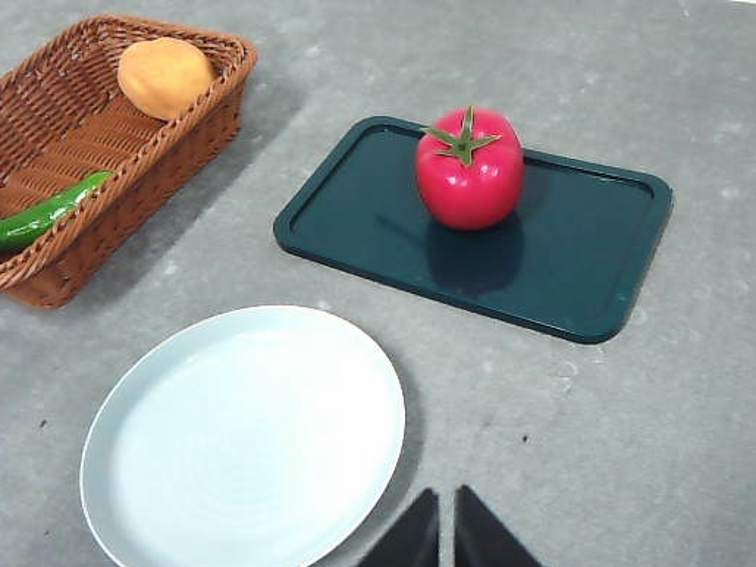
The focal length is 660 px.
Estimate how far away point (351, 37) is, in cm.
66.1
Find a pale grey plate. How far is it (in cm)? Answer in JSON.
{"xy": [241, 439], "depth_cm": 39.3}
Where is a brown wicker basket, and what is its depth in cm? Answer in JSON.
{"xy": [49, 146], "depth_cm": 57.6}
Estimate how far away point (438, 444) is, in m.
0.388
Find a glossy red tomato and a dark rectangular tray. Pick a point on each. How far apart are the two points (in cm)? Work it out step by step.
Glossy red tomato: at (470, 169), depth ≈ 43.8 cm
Dark rectangular tray: at (595, 250), depth ≈ 46.4 cm
Offset across the image ≈ 10.1 cm
Depth offset = 46.4 − 43.8 = 2.6 cm
Distance = √(offset across the image² + depth offset²) = √(10.1² + 2.6²) = 10.4 cm
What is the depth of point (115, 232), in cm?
48.7
